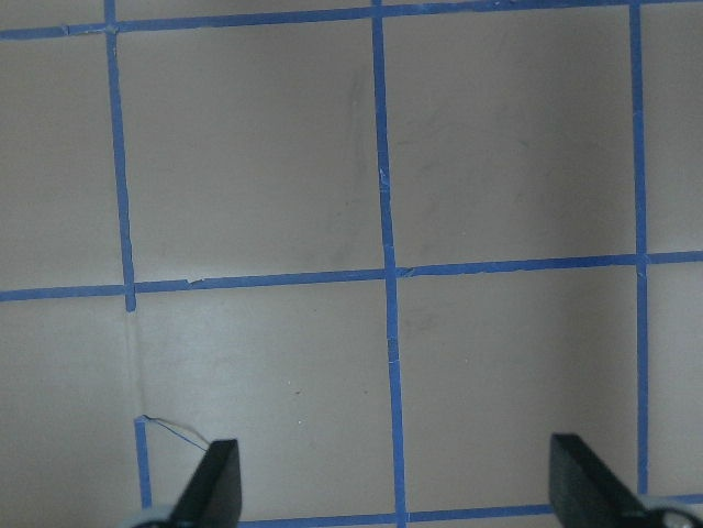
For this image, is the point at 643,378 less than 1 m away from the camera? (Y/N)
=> Y.
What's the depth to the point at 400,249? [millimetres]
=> 480 mm.
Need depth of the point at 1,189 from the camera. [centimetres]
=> 47.3 cm.
